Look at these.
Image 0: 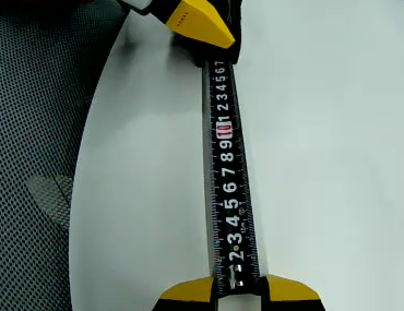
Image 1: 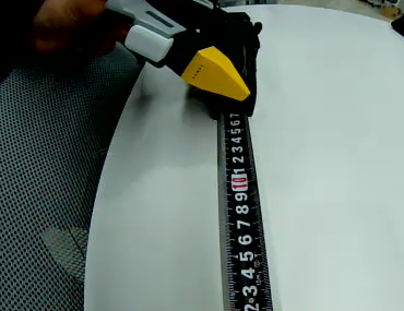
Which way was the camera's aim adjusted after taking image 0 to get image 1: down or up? up
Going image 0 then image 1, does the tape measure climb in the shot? no
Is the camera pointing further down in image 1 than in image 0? no
